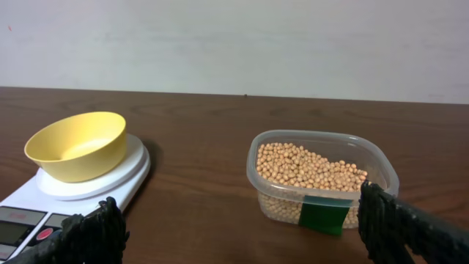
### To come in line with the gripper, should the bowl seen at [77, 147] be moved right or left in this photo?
Right.

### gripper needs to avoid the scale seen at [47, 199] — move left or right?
Right.

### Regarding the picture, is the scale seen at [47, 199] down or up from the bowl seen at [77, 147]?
Down.

